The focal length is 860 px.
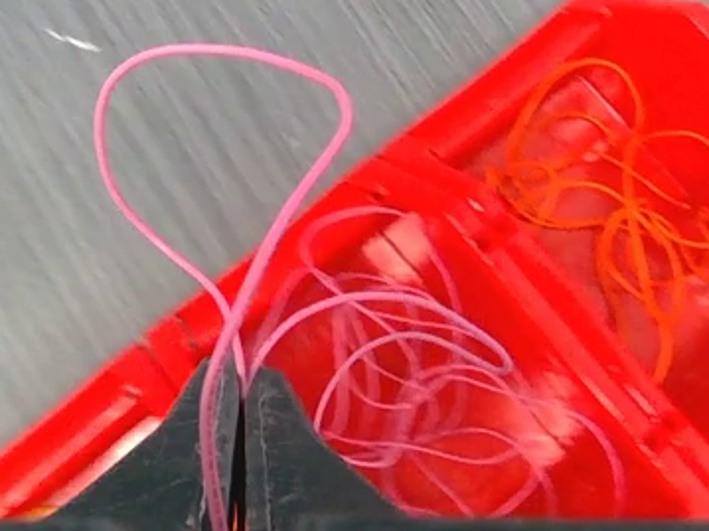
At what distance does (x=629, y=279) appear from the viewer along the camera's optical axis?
0.391 metres

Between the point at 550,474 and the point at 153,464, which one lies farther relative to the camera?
the point at 550,474

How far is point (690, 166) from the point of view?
38.1cm

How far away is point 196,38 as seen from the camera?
1.277 feet

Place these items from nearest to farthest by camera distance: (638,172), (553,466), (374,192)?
1. (374,192)
2. (553,466)
3. (638,172)

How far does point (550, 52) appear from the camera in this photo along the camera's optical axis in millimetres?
370

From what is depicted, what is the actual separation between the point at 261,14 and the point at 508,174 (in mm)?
134

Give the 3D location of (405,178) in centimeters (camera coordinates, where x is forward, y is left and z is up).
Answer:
(33.5, -1.9, 3.3)

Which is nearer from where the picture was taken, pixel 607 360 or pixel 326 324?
pixel 607 360

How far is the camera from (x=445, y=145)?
351 mm

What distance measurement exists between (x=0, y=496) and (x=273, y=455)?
0.249 meters

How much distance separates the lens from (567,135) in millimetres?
393

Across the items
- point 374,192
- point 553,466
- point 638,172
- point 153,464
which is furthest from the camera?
point 638,172

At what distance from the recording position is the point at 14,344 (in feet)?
1.161

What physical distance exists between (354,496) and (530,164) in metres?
0.318

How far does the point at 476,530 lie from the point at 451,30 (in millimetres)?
392

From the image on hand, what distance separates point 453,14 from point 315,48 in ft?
0.220

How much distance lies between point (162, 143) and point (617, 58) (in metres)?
0.198

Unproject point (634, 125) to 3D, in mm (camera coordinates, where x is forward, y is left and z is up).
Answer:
(387, -120, 60)

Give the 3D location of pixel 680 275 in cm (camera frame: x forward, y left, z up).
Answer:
(38.9, -14.0, -0.5)

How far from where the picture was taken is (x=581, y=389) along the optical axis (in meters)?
0.307

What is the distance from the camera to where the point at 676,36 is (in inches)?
13.78

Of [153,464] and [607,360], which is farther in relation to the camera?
[607,360]
